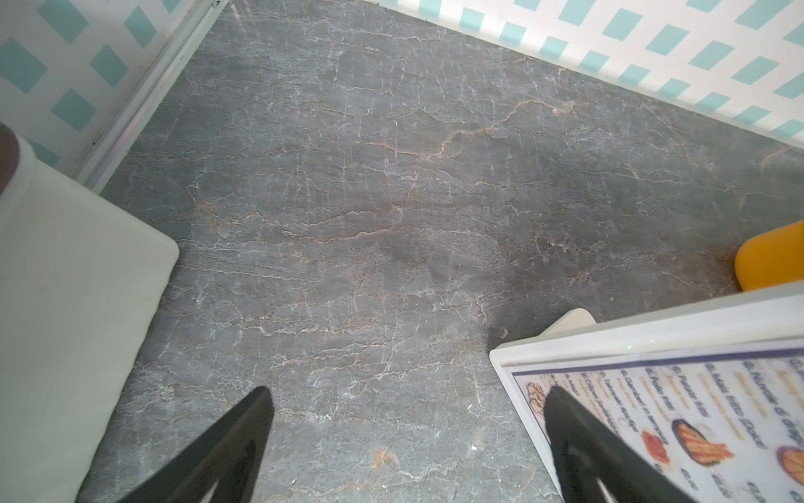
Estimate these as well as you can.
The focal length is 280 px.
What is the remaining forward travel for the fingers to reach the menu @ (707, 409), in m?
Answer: 0.020 meters
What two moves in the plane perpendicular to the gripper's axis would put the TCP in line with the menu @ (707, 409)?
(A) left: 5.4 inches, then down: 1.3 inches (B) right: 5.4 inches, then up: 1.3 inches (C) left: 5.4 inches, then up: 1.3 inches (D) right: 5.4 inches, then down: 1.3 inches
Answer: (D) right: 5.4 inches, then down: 1.3 inches
